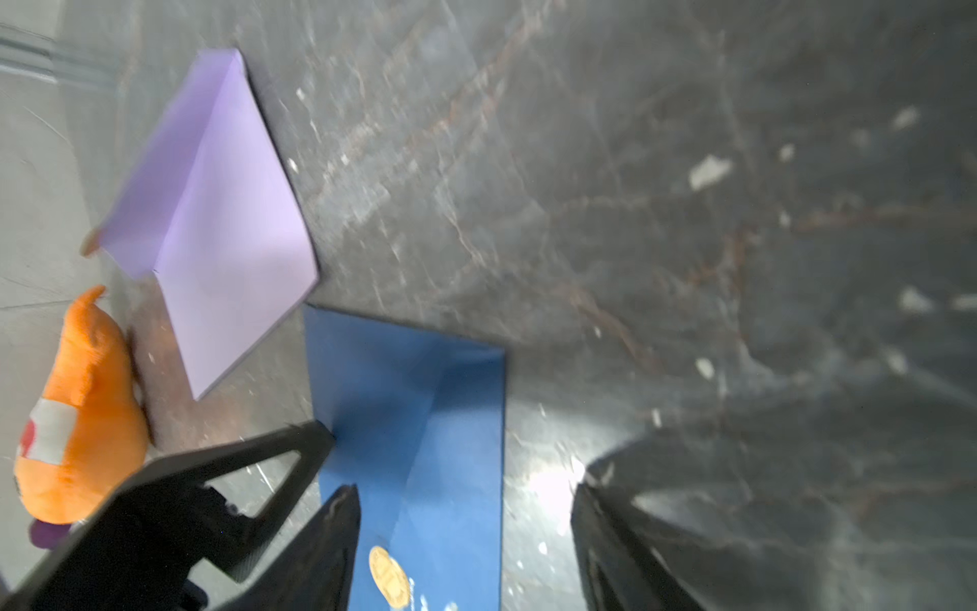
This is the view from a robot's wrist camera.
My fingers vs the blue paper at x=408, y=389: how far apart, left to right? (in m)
0.024 to the left
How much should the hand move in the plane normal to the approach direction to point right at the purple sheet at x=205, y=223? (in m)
0.166 to the left, then 0.036 up
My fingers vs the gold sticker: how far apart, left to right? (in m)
0.038 to the left
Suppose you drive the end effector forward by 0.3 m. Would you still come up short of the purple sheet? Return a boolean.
False
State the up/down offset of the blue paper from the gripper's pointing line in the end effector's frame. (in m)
0.004 up
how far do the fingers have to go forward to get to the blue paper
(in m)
0.040
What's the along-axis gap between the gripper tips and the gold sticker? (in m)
0.027
